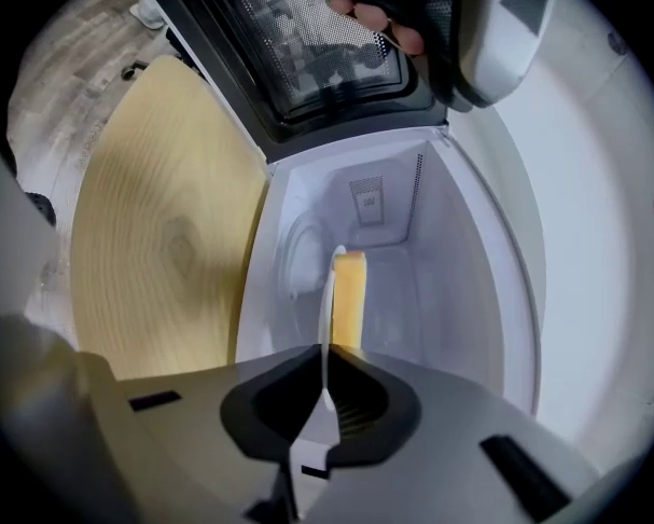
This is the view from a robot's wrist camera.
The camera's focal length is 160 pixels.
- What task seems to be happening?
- The gripper seems to be putting a yellow block into an open white container or taking it out.
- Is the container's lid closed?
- No, it's open.
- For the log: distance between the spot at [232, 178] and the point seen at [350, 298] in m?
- 0.181 metres
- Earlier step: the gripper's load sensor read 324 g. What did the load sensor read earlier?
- 324 g
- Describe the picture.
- A wrist or hand-held gripper camera looks down into an open white container with a dark-framed lid, with a yellow block near the gripper's jaws and a light wooden surface to the left.
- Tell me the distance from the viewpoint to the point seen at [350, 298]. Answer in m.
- 0.114 metres
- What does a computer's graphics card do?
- It processes and renders images so they can be shown on a display.
